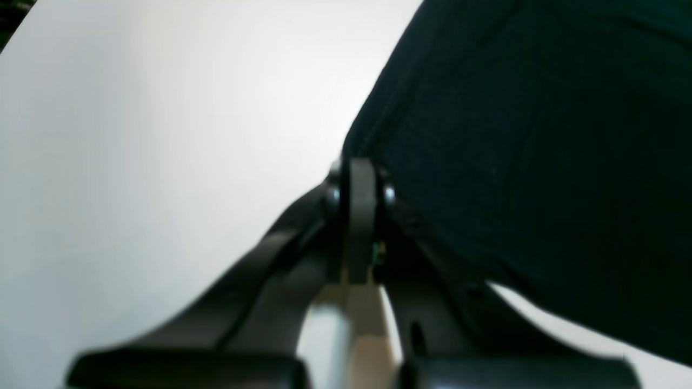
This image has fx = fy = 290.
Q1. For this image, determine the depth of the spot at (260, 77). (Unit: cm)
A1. roughly 15.1 centimetres

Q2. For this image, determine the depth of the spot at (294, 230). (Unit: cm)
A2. roughly 8.4 centimetres

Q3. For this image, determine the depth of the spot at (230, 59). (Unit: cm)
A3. roughly 15.3 centimetres

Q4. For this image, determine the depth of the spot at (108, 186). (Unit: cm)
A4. roughly 14.1 centimetres

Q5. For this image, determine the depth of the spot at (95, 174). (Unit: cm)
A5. roughly 14.2 centimetres

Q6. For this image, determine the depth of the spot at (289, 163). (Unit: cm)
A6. roughly 14.1 centimetres

